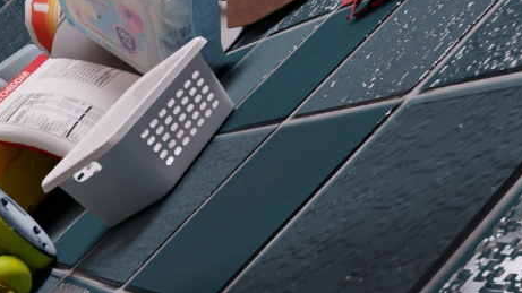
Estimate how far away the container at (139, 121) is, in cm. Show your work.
Opposite edges: (206, 40), (66, 192)
True span ≈ 13.0 cm
Span in the image = √((206 - 66)² + (192 - 40)²) = 207 px
Focal length ≈ 1040 px
Depth = focal length · true span / span in the image = 1040 · 13.0 / 207 = 65.3 cm
